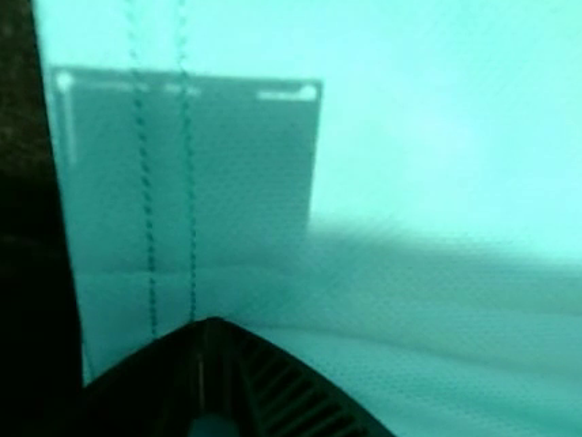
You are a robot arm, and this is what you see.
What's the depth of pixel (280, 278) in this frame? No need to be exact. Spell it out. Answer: Thirteen centimetres.
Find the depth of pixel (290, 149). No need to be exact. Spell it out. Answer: Twelve centimetres.
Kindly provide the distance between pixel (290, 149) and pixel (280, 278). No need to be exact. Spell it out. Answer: Three centimetres.
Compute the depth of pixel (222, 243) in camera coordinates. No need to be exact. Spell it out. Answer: Twelve centimetres.
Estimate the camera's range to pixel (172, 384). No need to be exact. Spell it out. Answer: Ten centimetres.
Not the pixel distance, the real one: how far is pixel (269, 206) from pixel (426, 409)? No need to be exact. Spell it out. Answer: Six centimetres.
